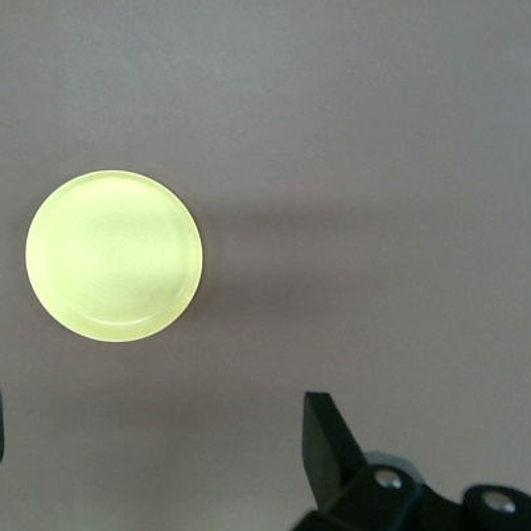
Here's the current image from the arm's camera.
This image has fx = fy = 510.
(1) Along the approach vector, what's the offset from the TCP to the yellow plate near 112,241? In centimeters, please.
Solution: The along-axis distance from the fingertips to the yellow plate near 112,241 works out to 38.7 centimeters.
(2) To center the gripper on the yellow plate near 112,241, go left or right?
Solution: The yellow plate near 112,241 is positioned to the gripper's left.
